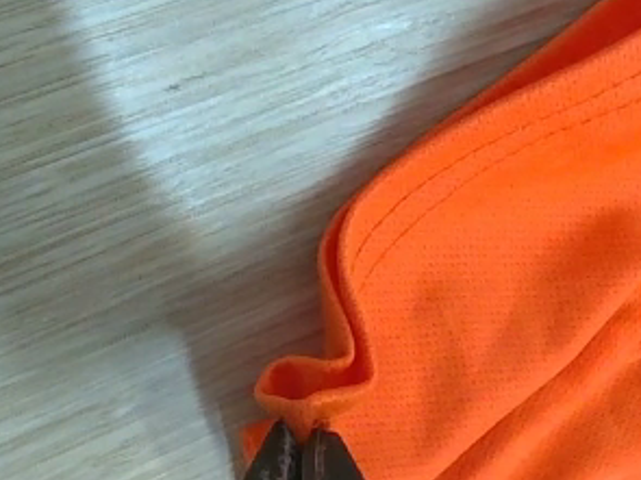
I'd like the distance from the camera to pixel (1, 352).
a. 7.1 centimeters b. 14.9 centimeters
b.
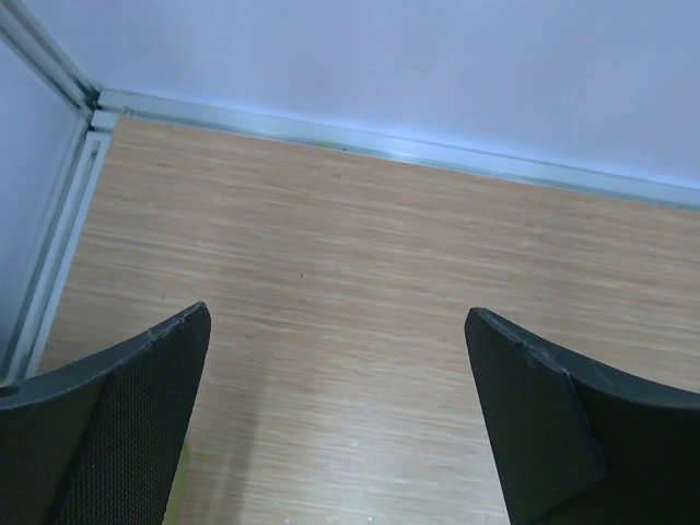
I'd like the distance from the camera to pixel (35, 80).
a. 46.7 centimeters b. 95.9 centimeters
a.
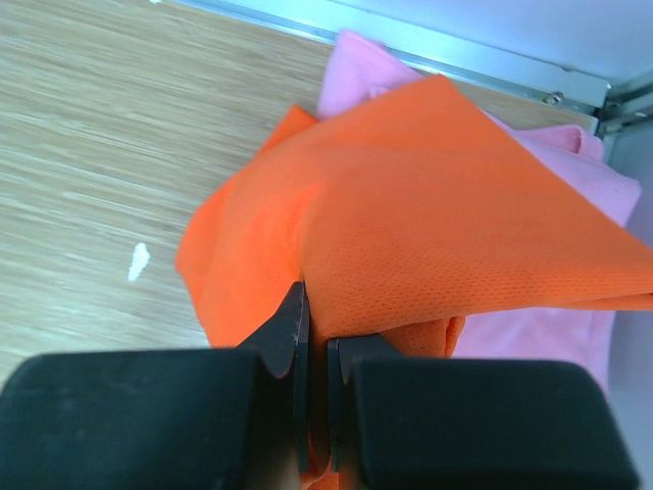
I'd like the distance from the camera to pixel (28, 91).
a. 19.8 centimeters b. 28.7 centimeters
b.
